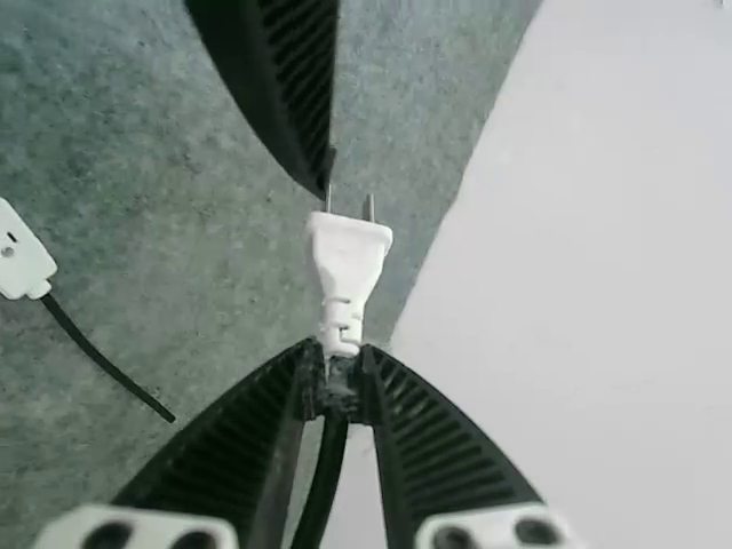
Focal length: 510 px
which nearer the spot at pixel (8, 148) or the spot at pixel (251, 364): The spot at pixel (8, 148)
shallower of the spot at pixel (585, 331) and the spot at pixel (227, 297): The spot at pixel (227, 297)
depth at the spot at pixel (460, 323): 52.0 cm
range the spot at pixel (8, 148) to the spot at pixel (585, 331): 43.4 cm
